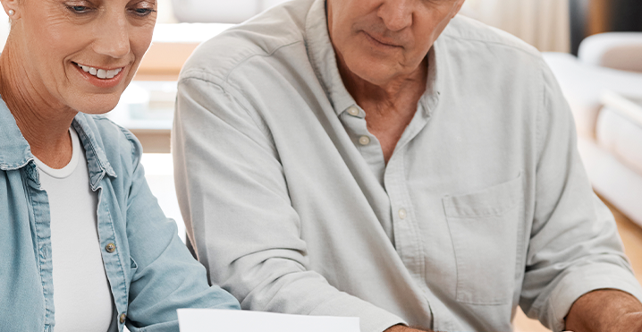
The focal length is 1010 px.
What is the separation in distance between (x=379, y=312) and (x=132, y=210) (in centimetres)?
33

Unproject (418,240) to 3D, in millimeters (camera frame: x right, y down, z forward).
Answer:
(141, 109, 1492)

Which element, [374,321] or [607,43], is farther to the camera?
[607,43]

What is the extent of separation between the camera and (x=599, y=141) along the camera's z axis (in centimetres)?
434

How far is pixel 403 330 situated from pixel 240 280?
0.22 metres

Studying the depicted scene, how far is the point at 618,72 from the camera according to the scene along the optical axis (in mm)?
4911

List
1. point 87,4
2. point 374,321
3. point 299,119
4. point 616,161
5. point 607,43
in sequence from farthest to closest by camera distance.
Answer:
point 607,43 → point 616,161 → point 299,119 → point 374,321 → point 87,4

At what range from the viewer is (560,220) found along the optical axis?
1.57 m

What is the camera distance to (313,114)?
148cm

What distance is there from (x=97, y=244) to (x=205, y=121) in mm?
335

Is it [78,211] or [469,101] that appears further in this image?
[469,101]

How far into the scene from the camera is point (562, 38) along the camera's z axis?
272 inches

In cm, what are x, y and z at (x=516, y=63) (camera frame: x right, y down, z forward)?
(30, -16, 163)

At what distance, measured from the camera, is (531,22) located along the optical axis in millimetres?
6900

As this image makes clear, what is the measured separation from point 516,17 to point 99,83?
608 cm

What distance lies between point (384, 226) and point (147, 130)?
2090 mm

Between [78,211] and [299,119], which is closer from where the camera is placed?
[78,211]

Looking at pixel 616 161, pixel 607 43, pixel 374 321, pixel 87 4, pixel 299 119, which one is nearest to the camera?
pixel 87 4

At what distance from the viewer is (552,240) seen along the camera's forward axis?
1.58 m

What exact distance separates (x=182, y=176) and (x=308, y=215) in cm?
19

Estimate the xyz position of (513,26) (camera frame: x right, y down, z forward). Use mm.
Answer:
(1265, -918, 6892)

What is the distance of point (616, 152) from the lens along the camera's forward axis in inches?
163

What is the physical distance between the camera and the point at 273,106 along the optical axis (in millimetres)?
1465
